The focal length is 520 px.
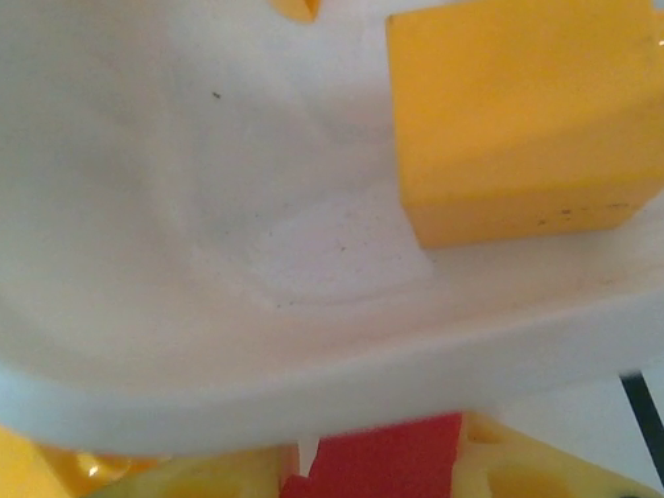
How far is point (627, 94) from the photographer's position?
0.073 m

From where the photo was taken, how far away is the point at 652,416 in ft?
0.304

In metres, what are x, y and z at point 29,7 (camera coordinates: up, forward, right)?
(0.045, 0.099, -0.056)

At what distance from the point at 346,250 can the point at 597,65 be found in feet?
0.188

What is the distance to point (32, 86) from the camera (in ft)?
0.308

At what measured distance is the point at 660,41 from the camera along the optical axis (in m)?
0.073

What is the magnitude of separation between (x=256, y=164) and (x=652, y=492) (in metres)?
0.094

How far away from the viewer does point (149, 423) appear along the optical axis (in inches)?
1.85

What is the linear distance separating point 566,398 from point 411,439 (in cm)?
4.2

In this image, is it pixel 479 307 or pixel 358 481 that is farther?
pixel 479 307

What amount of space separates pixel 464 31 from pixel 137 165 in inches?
2.93

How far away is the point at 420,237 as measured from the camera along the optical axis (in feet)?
0.318

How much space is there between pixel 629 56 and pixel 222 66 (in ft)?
0.288

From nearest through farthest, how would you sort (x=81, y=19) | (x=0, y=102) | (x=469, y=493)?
(x=469, y=493), (x=0, y=102), (x=81, y=19)

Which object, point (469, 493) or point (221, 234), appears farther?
point (221, 234)

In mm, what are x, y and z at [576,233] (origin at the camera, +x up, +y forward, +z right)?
(3, 99, 47)

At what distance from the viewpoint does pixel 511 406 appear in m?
0.099

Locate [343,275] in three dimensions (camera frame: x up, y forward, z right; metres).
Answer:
(-0.006, 0.109, 0.003)

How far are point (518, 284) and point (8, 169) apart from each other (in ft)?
0.297

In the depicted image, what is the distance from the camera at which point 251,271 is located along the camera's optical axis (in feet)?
0.370

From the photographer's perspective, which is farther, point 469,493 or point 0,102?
point 0,102

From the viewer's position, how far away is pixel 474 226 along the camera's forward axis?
0.299 feet

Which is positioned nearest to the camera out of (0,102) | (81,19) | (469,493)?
(469,493)
